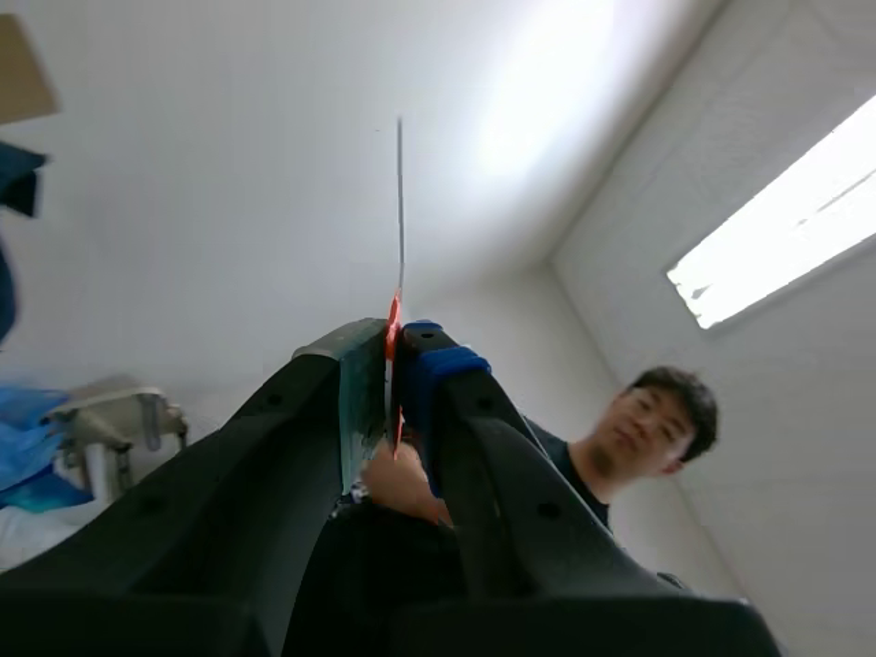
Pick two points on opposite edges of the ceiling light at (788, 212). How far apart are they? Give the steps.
Physical size: about 25.0 cm
Edge pixels: (767, 187), (829, 260)
Size in the image = sqrt((829 - 767)^2 + (260 - 187)^2) = 96 px
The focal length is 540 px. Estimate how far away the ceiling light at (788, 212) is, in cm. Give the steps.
Depth = focal length * physical size / size in the image = 540 * 25.0 / 96 = 140.6 cm
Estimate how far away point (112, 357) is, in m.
1.69
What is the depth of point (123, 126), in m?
0.98
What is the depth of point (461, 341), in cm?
254.7
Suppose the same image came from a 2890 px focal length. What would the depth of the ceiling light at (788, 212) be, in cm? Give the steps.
Depth = focal length * physical size / size in the image = 2890 * 25.0 / 96 = 752.6 cm
